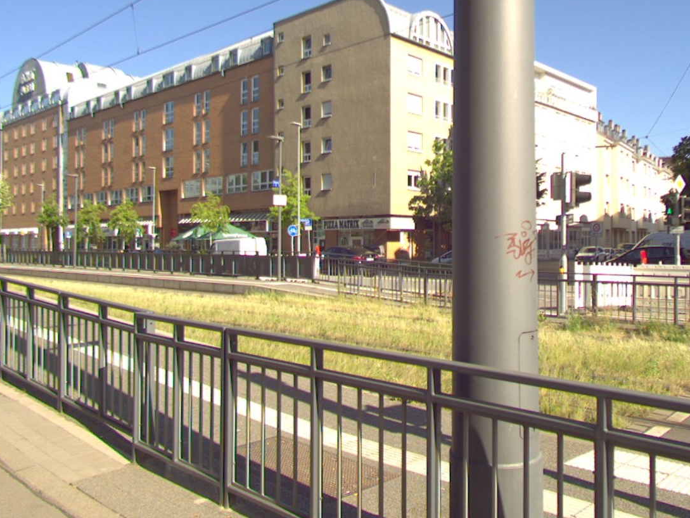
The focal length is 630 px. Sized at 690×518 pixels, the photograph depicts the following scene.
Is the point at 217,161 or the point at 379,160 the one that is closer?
the point at 379,160

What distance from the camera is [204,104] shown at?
2438 inches

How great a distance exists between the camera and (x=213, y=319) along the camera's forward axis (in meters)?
13.3

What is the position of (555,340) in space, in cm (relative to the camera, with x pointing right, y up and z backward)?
(322, -121, -950)

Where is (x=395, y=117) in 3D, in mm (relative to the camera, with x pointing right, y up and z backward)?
(3522, 9668, -43929)

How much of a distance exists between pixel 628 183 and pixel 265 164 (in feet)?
156

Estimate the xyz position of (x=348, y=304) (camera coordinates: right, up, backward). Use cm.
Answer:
(10, -104, -1518)

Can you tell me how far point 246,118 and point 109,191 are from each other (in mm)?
25240

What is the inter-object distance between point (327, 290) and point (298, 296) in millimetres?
1423

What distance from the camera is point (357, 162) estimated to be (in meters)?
45.9

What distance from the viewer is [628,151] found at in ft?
249

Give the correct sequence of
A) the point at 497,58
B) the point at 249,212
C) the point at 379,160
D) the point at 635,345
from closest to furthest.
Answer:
the point at 497,58, the point at 635,345, the point at 379,160, the point at 249,212

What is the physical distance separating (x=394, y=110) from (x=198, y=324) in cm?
3434

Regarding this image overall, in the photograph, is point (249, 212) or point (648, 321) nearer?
point (648, 321)

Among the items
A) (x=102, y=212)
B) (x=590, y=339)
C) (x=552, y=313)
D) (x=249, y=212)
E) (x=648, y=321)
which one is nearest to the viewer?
(x=590, y=339)

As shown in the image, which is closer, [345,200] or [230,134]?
[345,200]

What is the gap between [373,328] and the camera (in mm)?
11352

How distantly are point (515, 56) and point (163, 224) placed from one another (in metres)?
69.2

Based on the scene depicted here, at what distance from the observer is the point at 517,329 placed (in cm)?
1088

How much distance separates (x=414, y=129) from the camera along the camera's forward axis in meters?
45.4

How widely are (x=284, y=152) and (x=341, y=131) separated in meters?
6.82

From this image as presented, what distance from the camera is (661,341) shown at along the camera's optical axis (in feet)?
31.5

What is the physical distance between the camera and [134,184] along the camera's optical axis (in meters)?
72.1
